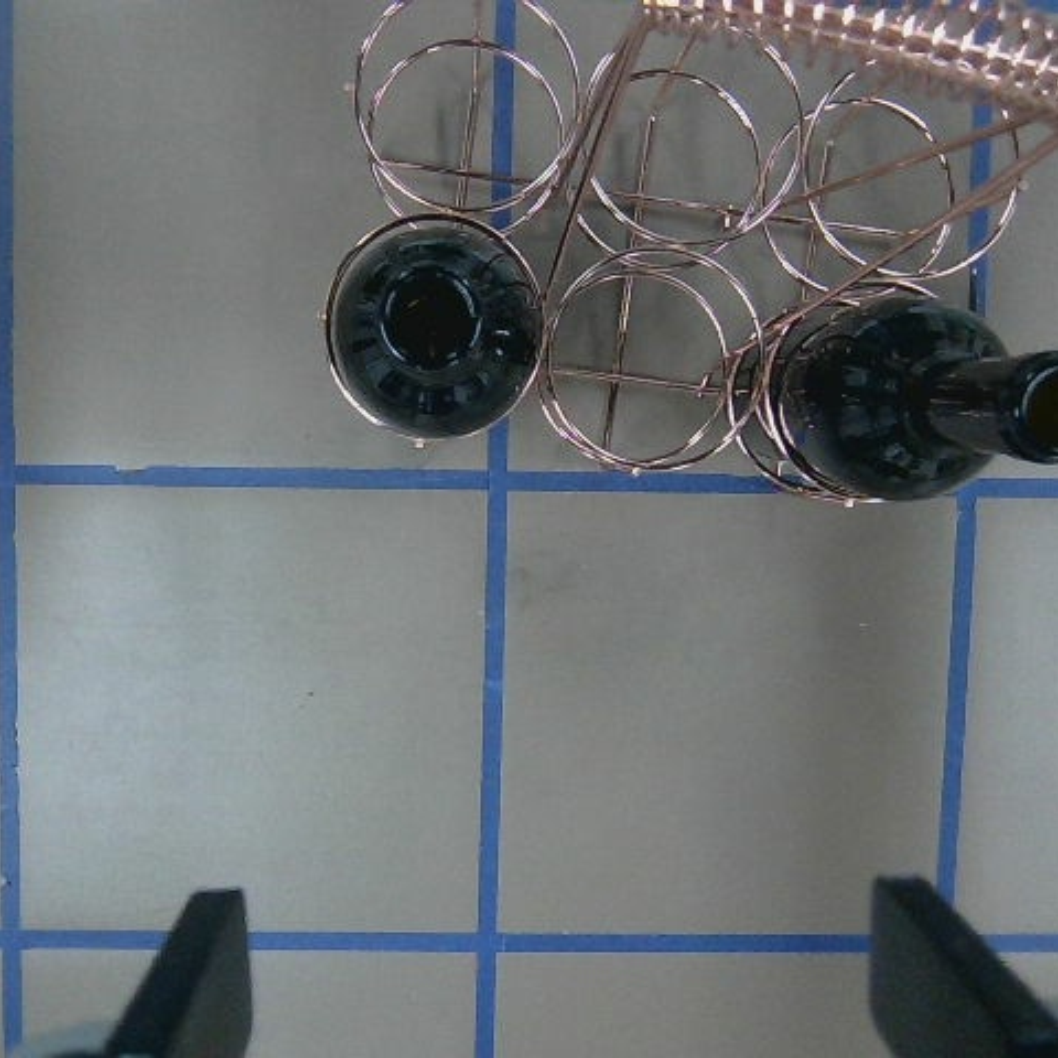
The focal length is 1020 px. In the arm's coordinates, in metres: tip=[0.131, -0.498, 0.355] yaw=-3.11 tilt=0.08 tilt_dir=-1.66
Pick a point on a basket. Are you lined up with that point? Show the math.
Basket: at (869, 34)
Going straight down, the gripper lands at: (497, 632)
Gap right in the picture ≈ 0.061 m
Gap up in the picture ≈ 0.147 m
Picture right, in the arm's axes = (cos(yaw), sin(yaw)) = (cos(-3.11), sin(-3.11)) = (-1.000, -0.032)
Picture up, in the arm's axes = (-sin(yaw), cos(yaw)) = (0.032, -1.000)
Move = gap right × picture right + gap up × picture up = 0.061 × (-1.000, -0.032) + 0.147 × (0.032, -1.000) = (-0.056, -0.149) m
Target = tip + move = (0.131, -0.498) + (-0.056, -0.149) = (0.075, -0.647) m
Length of the move = √((-0.056)² + (-0.149)²) = 0.159 m
Lined up (within 0.02 m)? 0.159 ≥ 0.02, so no
